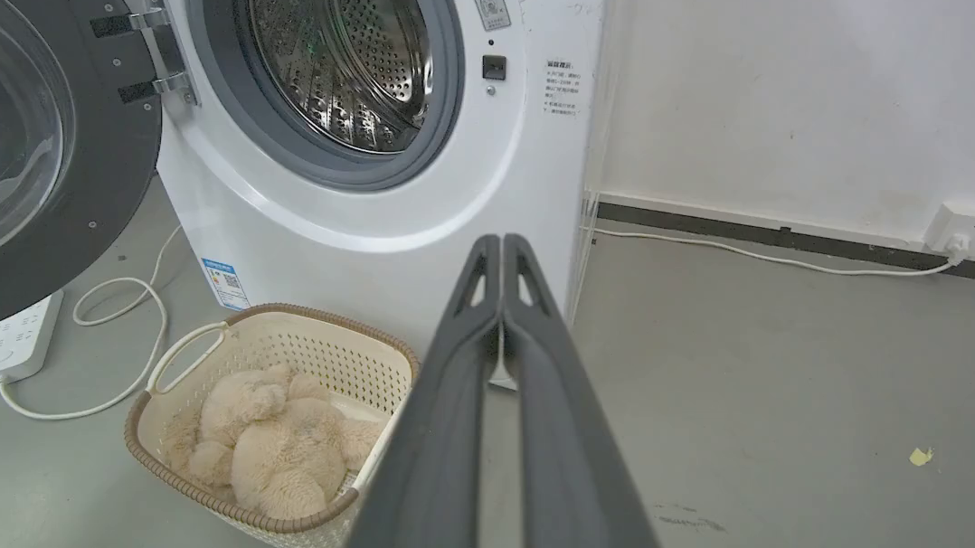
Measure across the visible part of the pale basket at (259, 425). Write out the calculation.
Actual span ≈ 25.9 cm
Edges: (219, 517), (310, 309)
Span in the image = √((310 - 219)² + (517 - 309)²) = 227 px
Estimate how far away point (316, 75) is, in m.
0.679
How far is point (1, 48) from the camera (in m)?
0.387
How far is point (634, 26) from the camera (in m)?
0.816
